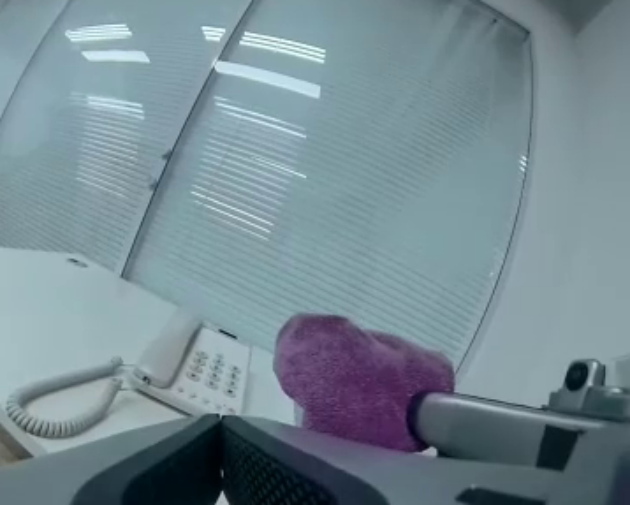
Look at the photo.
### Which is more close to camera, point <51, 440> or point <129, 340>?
point <51, 440>

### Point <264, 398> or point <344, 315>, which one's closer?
point <264, 398>

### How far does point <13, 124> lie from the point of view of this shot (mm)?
696

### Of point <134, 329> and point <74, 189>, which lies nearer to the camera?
point <134, 329>

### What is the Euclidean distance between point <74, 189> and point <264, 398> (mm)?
975

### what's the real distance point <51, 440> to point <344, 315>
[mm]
717

